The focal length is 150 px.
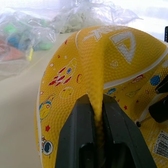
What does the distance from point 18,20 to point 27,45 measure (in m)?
0.098

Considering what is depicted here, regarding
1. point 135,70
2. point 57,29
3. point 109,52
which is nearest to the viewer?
point 109,52

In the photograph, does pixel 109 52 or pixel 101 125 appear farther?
pixel 109 52

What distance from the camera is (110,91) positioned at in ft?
0.369

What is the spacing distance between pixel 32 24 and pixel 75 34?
317 millimetres

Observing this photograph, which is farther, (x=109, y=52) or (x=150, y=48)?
(x=150, y=48)

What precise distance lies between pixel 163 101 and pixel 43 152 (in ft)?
0.340

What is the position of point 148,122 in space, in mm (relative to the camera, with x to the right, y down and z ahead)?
(67, 40, 153)

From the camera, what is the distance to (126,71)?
110 mm

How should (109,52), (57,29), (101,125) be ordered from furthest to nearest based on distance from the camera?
1. (57,29)
2. (109,52)
3. (101,125)

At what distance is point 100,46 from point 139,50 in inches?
1.75

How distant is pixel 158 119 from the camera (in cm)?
12.8

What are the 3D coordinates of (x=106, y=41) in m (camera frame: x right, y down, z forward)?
(0.014, -0.026, 0.090)

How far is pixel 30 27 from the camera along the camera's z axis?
385 mm

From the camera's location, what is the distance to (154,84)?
15.8cm

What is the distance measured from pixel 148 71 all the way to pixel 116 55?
0.162 ft

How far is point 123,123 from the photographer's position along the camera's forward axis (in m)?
0.065

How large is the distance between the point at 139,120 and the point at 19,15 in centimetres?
40.7

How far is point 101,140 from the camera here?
6.9 cm

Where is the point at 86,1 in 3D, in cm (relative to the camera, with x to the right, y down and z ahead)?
(0.9, -32.6, 57.1)

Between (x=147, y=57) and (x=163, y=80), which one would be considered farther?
(x=163, y=80)

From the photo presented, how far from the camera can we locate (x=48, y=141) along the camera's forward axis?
0.099 m

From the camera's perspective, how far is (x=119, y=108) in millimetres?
73
